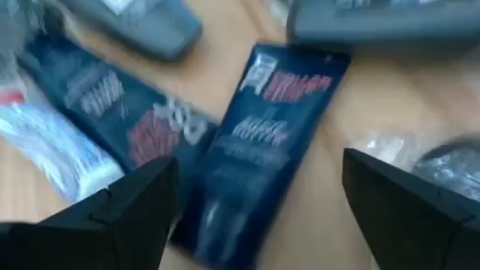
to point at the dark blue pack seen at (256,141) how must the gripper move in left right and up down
left by 0.0 inches, up by 0.2 inches
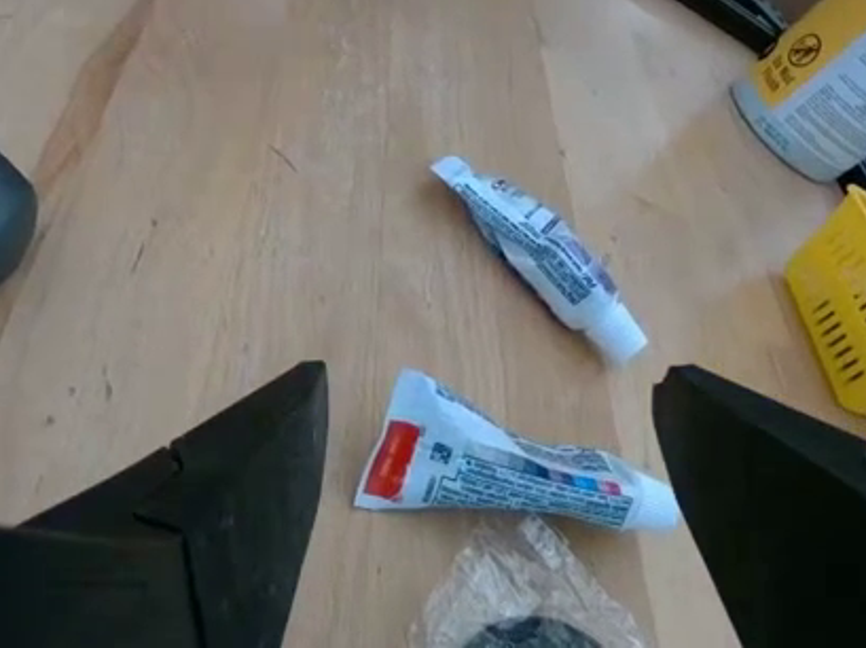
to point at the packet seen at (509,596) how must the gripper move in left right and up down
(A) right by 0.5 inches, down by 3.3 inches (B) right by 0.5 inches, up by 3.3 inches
A
